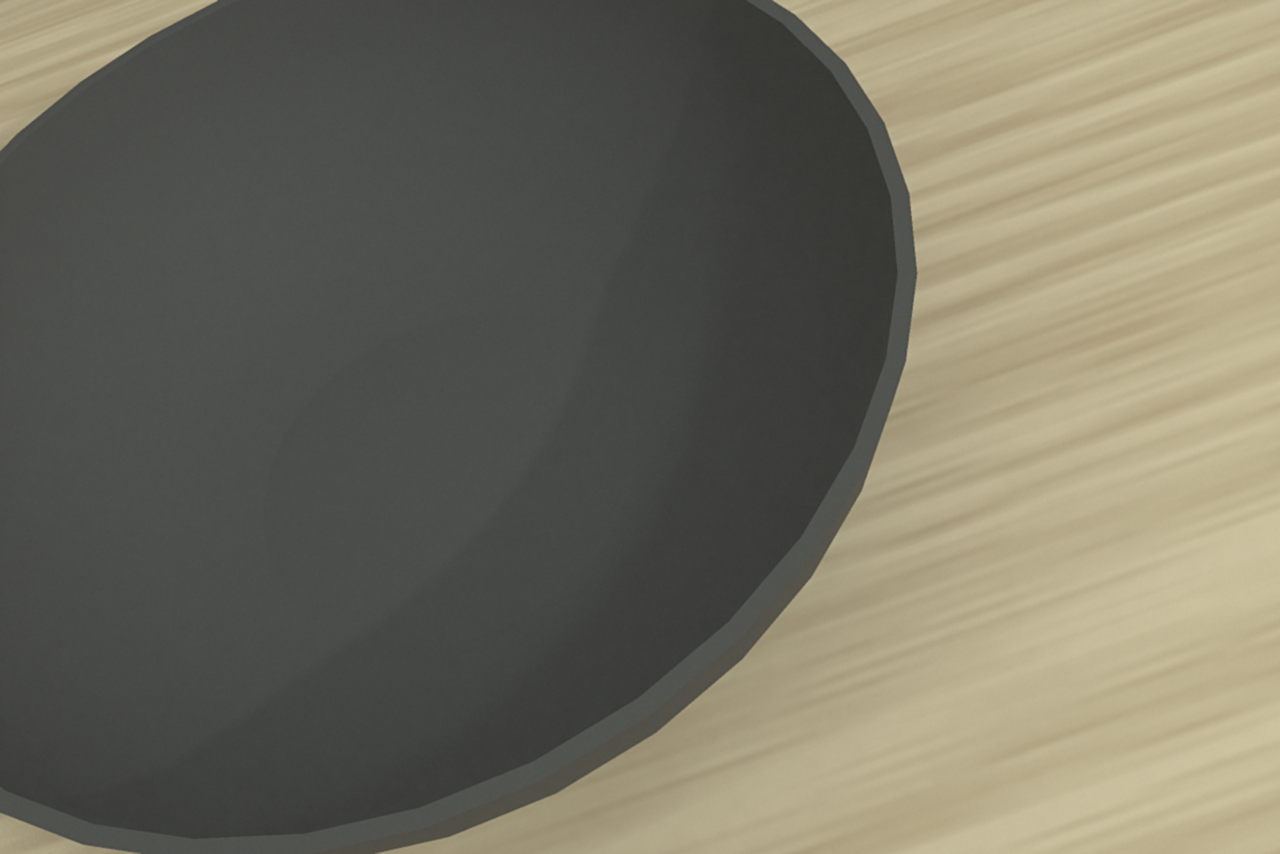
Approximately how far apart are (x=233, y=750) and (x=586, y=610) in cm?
6.6

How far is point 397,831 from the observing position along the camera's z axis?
0.20 meters

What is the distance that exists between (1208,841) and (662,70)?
6.84 inches

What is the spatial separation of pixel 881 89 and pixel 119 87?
0.16 m

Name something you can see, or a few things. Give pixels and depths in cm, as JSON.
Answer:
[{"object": "bowl", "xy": [421, 403], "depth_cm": 30.5}]

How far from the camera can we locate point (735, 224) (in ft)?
0.95

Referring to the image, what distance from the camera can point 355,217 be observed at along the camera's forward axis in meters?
0.32

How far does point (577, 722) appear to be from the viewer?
24.0cm

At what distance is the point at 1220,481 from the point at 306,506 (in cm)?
17.3

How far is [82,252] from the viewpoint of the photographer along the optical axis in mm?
306

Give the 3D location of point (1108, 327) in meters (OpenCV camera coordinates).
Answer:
(0.090, -0.019, 0.284)

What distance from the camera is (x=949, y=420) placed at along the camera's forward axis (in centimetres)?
28.0

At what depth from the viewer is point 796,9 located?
35.3 centimetres

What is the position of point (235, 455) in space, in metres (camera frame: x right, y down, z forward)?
(-0.084, 0.006, 0.306)

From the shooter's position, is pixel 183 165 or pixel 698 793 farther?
pixel 183 165

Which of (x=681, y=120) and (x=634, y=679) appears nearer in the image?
(x=634, y=679)

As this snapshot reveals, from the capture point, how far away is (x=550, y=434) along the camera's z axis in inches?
11.54

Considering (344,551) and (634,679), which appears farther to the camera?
(344,551)
